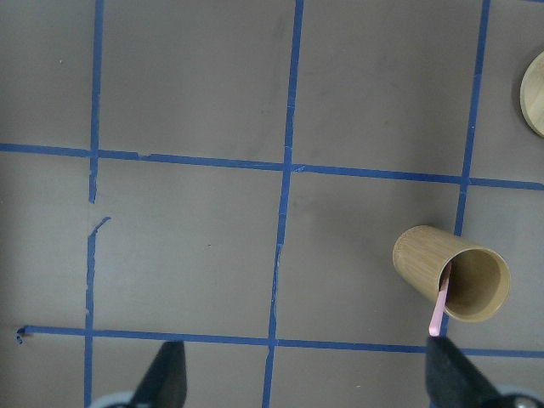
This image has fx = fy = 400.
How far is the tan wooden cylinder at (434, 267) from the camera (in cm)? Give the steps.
Real span ≈ 14.2 cm
Endpoints: (393, 251), (506, 297)
Apparent span = √((506 - 393)² + (297 - 251)²) = 122 px
Distance = focal length × real span / apparent span = 400 × 14.2 / 122 = 46.6 cm
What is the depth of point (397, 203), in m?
0.519
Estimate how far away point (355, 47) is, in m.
0.491
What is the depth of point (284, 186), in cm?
50.9
